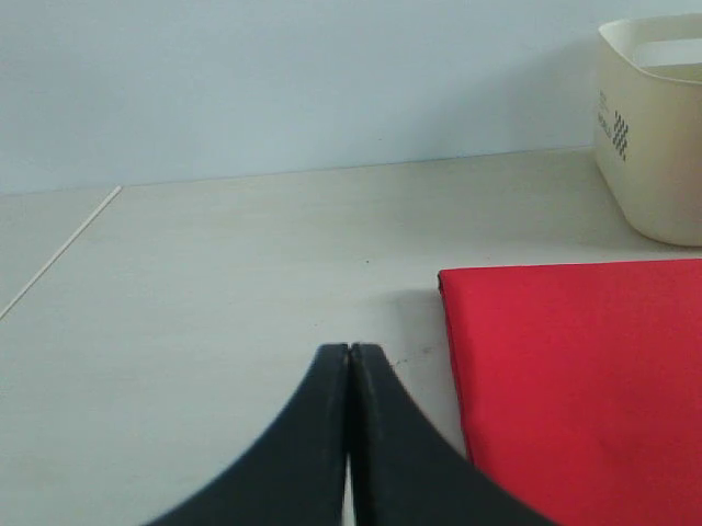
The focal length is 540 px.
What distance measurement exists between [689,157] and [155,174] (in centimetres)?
59.5

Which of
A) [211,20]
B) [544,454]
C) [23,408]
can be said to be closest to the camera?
[544,454]

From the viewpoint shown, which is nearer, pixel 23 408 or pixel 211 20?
pixel 23 408

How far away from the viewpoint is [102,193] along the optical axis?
719 millimetres

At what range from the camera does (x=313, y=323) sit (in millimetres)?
436

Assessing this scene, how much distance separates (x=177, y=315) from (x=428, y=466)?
1.403ft

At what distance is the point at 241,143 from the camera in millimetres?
681

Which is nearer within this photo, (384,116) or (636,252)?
(636,252)

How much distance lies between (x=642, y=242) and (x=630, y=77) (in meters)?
0.142

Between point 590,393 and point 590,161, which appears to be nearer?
point 590,393

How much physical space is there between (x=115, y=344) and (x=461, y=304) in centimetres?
28.0

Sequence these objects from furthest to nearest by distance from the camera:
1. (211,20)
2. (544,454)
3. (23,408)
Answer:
(211,20), (23,408), (544,454)

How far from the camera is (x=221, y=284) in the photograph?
0.500m

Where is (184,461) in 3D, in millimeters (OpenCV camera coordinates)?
(-102, 138, 337)

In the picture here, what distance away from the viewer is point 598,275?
414mm

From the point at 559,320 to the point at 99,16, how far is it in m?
0.569

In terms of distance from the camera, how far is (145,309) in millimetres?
481

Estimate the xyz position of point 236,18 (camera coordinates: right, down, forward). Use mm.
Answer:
(-124, -243, 597)

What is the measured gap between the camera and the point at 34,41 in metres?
0.625

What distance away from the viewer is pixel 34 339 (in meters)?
0.464

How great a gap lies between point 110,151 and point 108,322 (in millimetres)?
309

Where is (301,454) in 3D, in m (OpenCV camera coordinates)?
(-0.007, 0.029, 0.074)

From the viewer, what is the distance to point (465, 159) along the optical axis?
0.669 m
